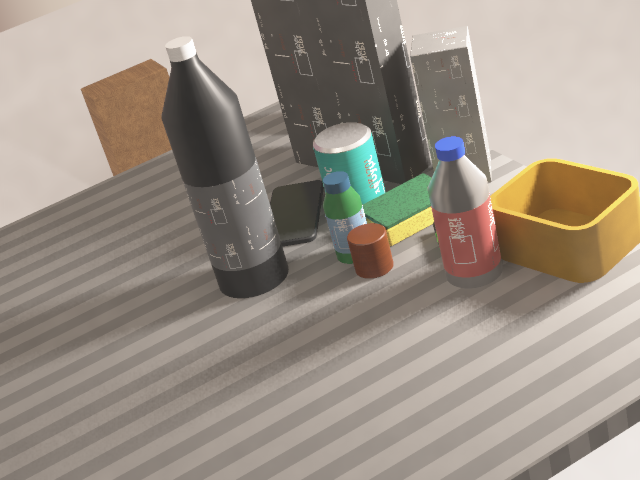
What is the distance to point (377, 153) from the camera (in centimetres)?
147.5

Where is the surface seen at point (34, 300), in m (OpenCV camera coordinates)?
(-0.367, 0.078, 1.448)

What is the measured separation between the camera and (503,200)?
1277mm

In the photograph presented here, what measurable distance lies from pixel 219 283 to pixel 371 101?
305 mm

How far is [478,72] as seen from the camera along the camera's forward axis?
3.897m

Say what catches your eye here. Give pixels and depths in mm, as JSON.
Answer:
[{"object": "phone", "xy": [297, 211], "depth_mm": 1465}, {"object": "sponge", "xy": [402, 209], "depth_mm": 1363}]

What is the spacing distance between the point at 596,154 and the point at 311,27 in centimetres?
198.8

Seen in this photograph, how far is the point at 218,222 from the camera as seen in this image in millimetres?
1282

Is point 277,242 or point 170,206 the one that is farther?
point 170,206

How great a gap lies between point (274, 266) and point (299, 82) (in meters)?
0.296

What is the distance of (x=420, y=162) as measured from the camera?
148.5cm

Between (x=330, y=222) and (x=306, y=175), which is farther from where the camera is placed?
(x=306, y=175)

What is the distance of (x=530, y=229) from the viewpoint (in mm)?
1216

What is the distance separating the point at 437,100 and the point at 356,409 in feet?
1.437

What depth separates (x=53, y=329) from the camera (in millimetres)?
1378

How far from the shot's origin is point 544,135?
341.0 cm

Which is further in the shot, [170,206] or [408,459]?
[170,206]

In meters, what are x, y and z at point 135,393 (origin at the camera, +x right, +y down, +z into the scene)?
(-0.201, 0.167, 1.227)
